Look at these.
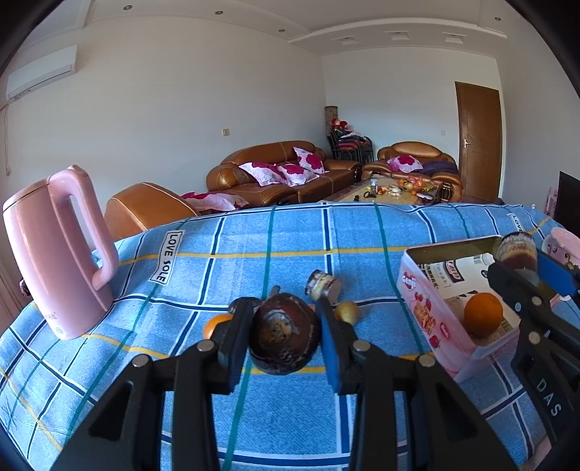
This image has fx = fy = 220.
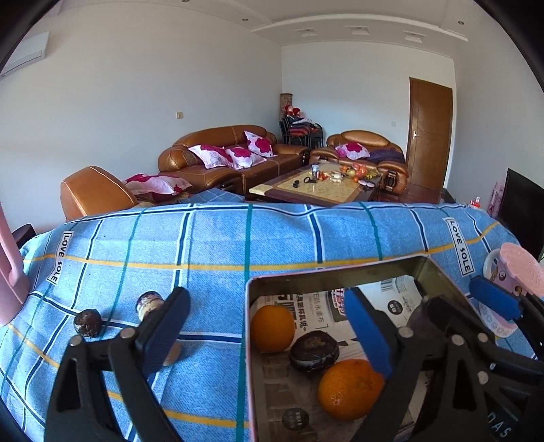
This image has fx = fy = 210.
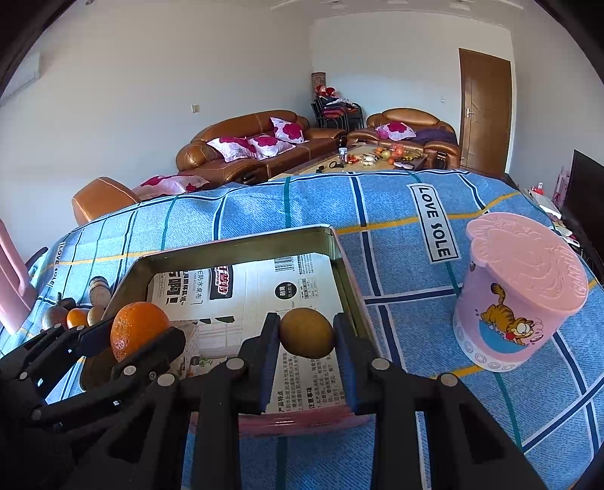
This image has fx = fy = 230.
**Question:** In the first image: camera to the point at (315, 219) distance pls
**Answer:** 0.31 m

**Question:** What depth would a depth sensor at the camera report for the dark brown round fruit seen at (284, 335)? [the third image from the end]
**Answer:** 0.10 m

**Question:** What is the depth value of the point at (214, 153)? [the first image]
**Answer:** 2.32 m

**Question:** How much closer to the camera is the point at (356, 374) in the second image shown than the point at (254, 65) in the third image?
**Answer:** 2.19 m

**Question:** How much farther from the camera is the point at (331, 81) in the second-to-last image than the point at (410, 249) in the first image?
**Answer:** 2.86 m

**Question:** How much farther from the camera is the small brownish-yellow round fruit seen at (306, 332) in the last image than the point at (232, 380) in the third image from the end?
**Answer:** 0.04 m

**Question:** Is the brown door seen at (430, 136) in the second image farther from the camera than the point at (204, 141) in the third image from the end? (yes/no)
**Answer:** yes

